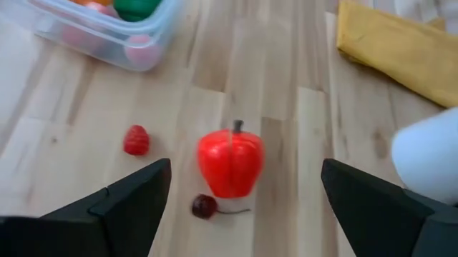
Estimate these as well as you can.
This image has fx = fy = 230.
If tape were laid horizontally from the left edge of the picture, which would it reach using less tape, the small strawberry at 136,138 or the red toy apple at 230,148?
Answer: the small strawberry
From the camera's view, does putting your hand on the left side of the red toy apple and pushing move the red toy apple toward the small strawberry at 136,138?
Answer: no
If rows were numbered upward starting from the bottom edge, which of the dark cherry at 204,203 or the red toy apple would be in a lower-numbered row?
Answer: the dark cherry
